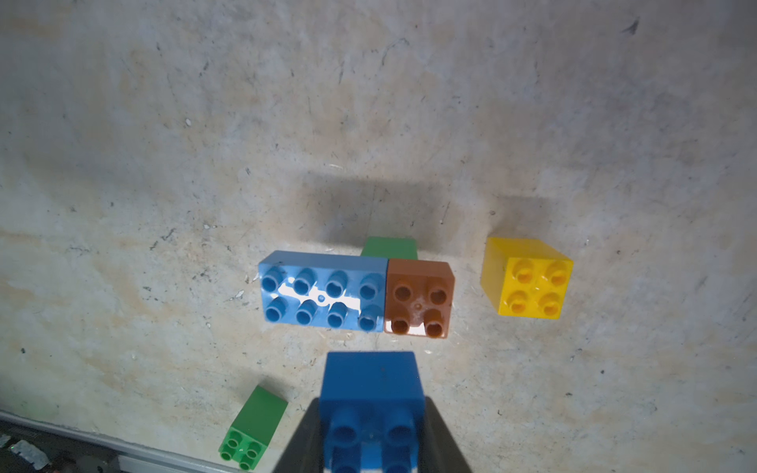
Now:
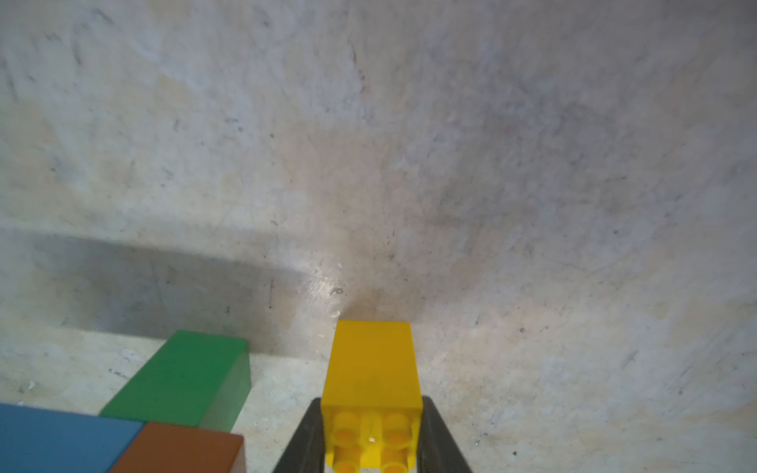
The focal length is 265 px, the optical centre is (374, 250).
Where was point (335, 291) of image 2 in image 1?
[490, 213]
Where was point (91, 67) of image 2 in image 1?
[388, 66]
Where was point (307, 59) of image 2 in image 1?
[508, 65]
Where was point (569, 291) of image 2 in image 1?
[655, 221]
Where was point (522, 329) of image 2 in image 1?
[618, 251]
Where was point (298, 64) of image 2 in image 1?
[503, 67]
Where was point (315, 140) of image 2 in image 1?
[502, 110]
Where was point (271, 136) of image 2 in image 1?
[476, 107]
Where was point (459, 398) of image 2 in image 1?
[563, 311]
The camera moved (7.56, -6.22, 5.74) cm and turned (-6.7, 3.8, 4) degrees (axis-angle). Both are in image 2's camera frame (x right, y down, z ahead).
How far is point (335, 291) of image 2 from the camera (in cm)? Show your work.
In image 1: (490, 213)
Lens distortion: small
Without the rotation = (490, 213) rotated by (6.7, -3.8, -4) degrees = (468, 175)
Parallax in x = 468 - 335 = 133 px
Pixels from centre = 468 - 374 = 94 px
Depth = (focal length * move right - pixels from centre * move ahead) / parallax = (265 * 7.56 - 94 * 5.74) / 133 = (2003.4 - 539.56) / 133 = 1463.84 / 133 = 11.0 cm
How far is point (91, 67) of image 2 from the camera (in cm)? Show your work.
In image 1: (388, 66)
Lens distortion: small, but non-square pixels can throw off triangulation
Depth ~ 7.9 cm
